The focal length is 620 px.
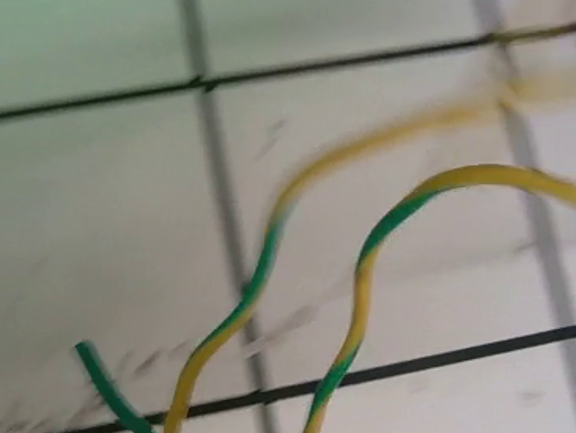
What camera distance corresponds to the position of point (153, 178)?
0.637 feet

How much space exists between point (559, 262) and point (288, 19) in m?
0.118

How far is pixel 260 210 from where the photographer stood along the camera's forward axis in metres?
0.196

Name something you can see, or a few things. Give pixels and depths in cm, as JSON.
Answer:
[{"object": "table", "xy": [25, 254], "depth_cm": 18.6}]

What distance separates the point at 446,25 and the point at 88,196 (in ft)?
0.427

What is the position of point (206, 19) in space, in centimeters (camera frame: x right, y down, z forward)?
(-2.7, -6.4, 20.6)

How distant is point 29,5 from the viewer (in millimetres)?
201

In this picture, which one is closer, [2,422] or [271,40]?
[2,422]

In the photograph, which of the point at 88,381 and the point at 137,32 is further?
the point at 137,32

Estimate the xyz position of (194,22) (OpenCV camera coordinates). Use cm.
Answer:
(-3.1, -6.3, 20.6)

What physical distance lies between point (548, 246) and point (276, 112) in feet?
0.322

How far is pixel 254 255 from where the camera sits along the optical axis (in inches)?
7.58

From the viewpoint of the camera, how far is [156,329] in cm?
18.5

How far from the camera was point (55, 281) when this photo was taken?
18.5cm

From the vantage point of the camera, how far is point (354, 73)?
0.208m

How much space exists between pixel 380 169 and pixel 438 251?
1.26 inches

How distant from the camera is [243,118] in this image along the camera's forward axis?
201 millimetres
